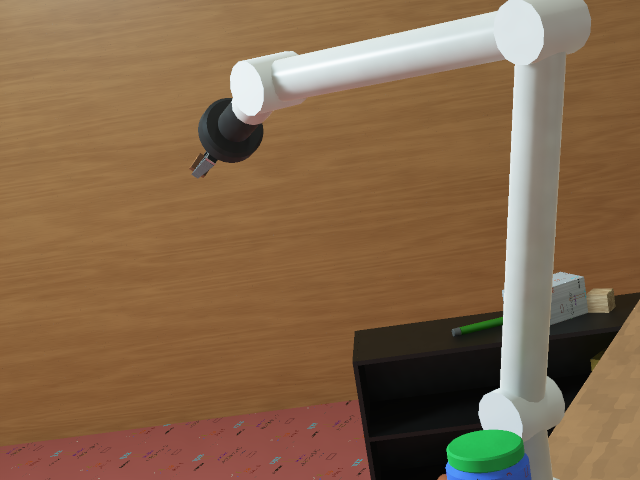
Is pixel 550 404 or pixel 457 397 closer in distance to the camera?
pixel 550 404

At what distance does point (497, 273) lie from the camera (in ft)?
14.04

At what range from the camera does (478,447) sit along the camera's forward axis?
1238 millimetres

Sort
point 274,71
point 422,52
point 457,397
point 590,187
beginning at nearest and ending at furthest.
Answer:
point 422,52
point 274,71
point 457,397
point 590,187

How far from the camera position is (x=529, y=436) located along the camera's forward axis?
1340 millimetres

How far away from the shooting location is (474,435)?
1.27 meters

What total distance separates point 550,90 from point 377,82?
0.675 feet

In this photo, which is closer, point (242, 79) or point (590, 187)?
point (242, 79)

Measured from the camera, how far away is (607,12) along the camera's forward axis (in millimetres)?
4076

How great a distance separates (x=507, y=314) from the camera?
1312 millimetres

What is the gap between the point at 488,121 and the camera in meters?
4.17

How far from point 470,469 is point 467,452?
19 millimetres

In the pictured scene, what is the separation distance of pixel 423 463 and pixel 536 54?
1555 millimetres

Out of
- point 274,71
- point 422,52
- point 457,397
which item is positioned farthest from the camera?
point 457,397

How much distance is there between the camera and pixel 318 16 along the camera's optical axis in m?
4.12

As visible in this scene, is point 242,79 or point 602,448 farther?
point 602,448

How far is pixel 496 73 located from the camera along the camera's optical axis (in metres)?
4.13

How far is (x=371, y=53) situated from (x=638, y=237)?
10.070 feet

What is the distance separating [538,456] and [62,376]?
327.6 centimetres

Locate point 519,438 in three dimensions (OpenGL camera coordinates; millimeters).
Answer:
(189, -188, -1243)

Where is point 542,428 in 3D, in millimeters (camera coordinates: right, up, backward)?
(228, -193, -1349)

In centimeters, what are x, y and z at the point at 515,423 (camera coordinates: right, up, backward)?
(19.8, -18.5, -132.8)

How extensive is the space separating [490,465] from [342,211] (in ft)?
10.05
